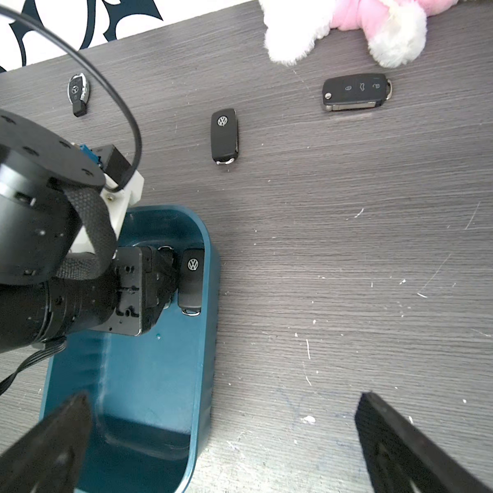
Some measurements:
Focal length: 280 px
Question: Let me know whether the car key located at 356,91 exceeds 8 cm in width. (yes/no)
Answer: no

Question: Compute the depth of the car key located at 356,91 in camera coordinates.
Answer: 11.8 in

